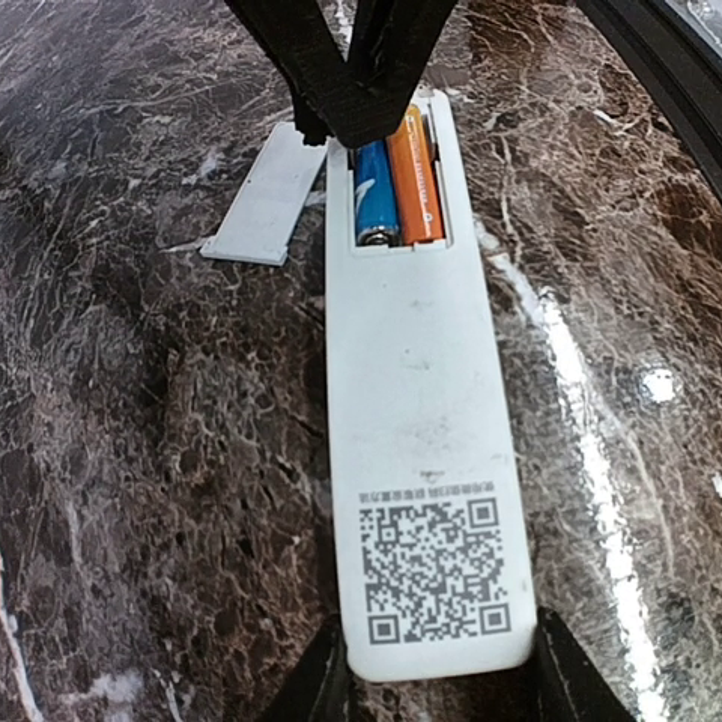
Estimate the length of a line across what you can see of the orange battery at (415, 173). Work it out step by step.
Physical span ≈ 1.0 cm
Opposite edges: (392, 178), (432, 171)
Span in the image = √((432 - 392)² + (178 - 171)²) = 41 px
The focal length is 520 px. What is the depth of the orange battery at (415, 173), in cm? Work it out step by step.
Distance from the camera = focal length · physical span / span in the image = 520 · 1.0 / 41 = 12.7 cm
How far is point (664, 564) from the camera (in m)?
0.103
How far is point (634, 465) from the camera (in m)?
0.114
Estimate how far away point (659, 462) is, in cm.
11.4
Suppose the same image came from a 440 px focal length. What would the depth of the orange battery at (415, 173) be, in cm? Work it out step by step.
Distance from the camera = focal length · physical span / span in the image = 440 · 1.0 / 41 = 10.7 cm
